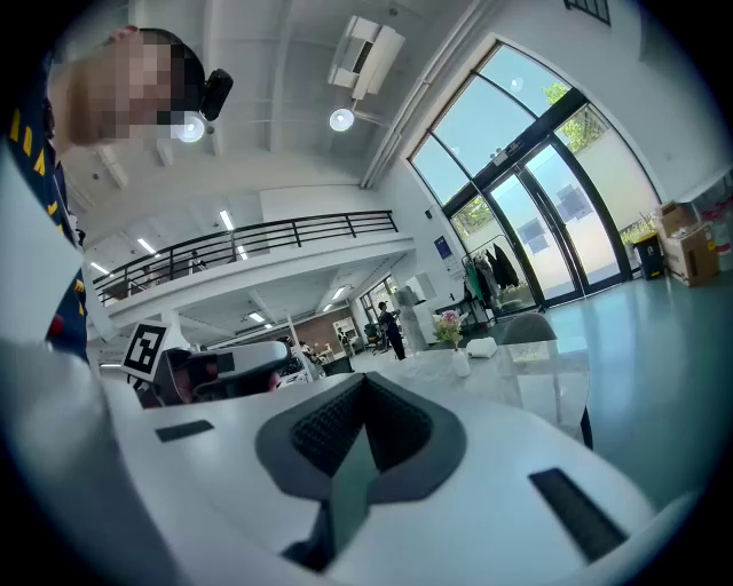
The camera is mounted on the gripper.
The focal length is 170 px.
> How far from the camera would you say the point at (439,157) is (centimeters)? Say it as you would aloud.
Three hundred twenty-four centimetres
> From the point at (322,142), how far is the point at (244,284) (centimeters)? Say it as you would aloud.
Four hundred thirty centimetres
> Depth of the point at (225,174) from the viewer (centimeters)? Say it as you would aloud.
Three hundred five centimetres
